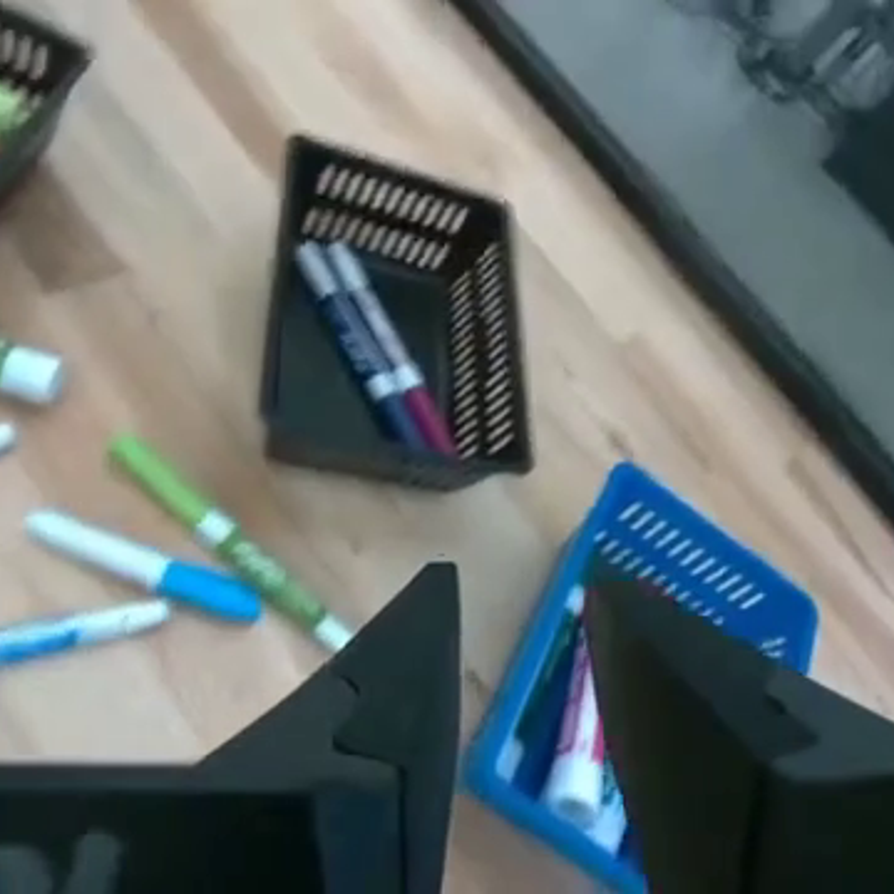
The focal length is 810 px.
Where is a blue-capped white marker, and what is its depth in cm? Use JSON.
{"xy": [172, 579], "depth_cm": 29.2}
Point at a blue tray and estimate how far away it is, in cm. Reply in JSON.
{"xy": [646, 532], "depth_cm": 36.1}
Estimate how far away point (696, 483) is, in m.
0.44
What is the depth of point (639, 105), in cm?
233.4
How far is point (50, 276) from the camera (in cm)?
33.9
